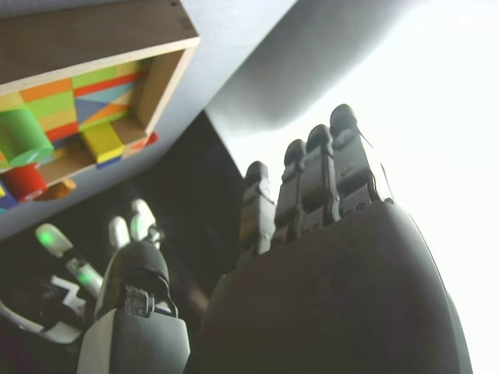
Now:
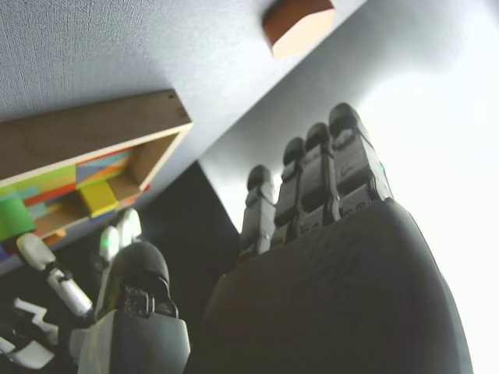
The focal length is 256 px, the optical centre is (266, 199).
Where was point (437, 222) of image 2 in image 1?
[460, 172]
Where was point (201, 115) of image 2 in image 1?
[209, 41]
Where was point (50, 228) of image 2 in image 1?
[57, 175]
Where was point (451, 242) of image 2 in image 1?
[472, 193]
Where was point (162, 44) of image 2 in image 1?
out of view
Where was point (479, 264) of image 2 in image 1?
out of view
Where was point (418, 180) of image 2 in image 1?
[444, 125]
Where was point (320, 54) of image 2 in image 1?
out of view
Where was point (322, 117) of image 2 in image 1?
[341, 54]
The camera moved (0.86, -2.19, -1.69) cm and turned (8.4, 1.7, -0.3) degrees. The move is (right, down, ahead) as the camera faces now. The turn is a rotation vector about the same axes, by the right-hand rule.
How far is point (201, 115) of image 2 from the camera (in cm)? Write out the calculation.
Same point in image 1: (209, 41)
Lens distortion: small
With the camera's turn undone = (209, 41) rotated by (-8.4, -1.7, 0.3) degrees = (206, 88)
Disparity in y = 88 - 115 = -27 px
Pixels from centre = 88 - 199 = -111 px
Depth = (focal length · move down - pixels from centre · move ahead) / disparity = (256 · (-2.19) - (-111) · (-1.69)) / (-27) = (-560.64 - 187.59) / (-27) = -748.23 / (-27) = 27.7 cm
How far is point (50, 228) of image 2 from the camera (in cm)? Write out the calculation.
Same point in image 1: (57, 175)
Lens distortion: small
With the camera's turn undone = (57, 175) rotated by (-8.4, -1.7, 0.3) degrees = (45, 211)
Disparity in y = 211 - 228 = -17 px
Pixels from centre = 211 - 199 = 12 px
Depth = (focal length · move down - pixels from centre · move ahead) / disparity = (256 · (-2.19) - 12 · (-1.69)) / (-17) = (-560.64 - (-20.28)) / (-17) = -540.36 / (-17) = 31.8 cm
